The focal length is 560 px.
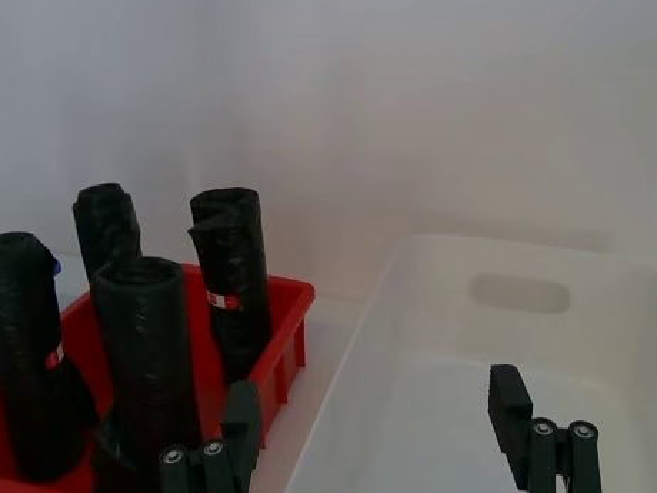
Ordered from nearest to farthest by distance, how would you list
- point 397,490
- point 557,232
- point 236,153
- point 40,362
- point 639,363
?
point 40,362, point 397,490, point 639,363, point 557,232, point 236,153

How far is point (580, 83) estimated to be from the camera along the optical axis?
428 millimetres

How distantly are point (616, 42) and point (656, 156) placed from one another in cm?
9.9

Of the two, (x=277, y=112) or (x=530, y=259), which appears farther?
(x=277, y=112)

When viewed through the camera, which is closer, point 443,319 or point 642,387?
point 642,387

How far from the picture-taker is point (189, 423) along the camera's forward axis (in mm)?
340

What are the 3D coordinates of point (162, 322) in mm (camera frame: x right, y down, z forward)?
(-86, 39, 301)

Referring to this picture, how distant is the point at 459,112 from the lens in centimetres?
46.8

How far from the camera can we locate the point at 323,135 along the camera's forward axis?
1.694 ft

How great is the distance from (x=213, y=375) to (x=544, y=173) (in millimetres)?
325

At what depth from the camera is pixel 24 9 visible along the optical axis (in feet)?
1.808

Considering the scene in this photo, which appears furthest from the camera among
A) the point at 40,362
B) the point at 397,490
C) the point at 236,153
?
the point at 236,153

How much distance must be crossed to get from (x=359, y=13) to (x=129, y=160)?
289 mm

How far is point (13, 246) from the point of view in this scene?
1.070 feet

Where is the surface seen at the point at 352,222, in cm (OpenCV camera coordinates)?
(2.3, -2.4, 54.8)

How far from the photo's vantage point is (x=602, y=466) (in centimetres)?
37.9

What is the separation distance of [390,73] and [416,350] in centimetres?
23.7

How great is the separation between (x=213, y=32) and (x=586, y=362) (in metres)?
0.428

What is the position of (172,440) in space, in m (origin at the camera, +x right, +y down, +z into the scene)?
(-0.089, 0.111, 0.333)

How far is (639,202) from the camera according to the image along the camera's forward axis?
1.492 ft

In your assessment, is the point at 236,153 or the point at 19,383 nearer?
the point at 19,383

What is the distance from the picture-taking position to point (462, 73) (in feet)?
1.488

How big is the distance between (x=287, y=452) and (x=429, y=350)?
14.6 centimetres
